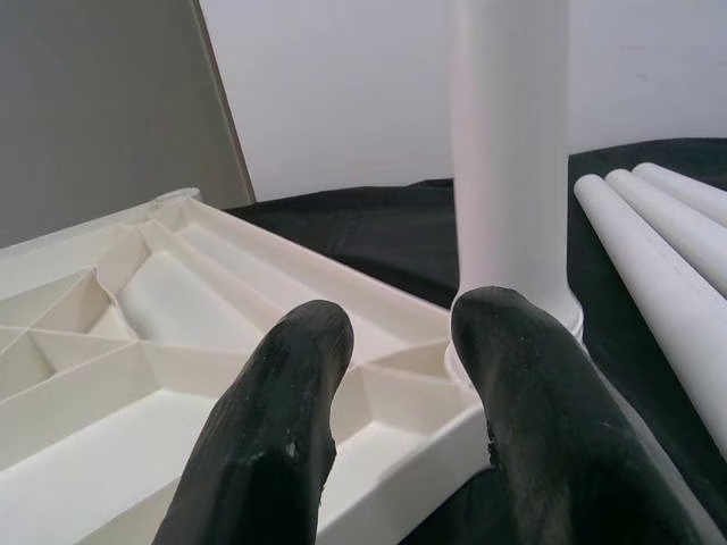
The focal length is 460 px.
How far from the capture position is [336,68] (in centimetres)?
47.1

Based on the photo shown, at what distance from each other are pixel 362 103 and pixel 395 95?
3.6 centimetres

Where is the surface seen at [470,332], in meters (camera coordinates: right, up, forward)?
(0.022, -0.014, 0.092)

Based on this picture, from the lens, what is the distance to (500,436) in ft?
0.245

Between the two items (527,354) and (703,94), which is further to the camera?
(703,94)

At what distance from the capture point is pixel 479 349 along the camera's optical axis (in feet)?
0.286

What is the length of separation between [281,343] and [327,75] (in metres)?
0.452

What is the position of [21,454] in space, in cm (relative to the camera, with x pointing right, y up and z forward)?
(-14.5, -8.1, 19.4)

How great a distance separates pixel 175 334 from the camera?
262 millimetres

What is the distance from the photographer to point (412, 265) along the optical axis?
0.293 meters

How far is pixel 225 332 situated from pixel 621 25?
1.362ft

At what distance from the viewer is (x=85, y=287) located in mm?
306

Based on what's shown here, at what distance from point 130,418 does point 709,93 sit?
0.512 metres

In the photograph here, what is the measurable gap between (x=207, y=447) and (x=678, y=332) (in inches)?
7.64

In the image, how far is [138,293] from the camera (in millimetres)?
322

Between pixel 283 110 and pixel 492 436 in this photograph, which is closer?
pixel 492 436

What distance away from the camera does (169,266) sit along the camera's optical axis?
1.185ft

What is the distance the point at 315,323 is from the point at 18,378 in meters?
0.224

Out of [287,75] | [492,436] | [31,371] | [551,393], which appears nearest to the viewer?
[551,393]

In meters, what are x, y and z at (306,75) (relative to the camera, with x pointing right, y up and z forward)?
(-0.061, 0.199, 0.482)

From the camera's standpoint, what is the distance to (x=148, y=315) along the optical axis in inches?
11.41

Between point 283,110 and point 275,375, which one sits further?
point 283,110

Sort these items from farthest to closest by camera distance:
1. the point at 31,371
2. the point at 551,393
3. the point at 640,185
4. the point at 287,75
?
the point at 287,75 > the point at 640,185 > the point at 31,371 > the point at 551,393
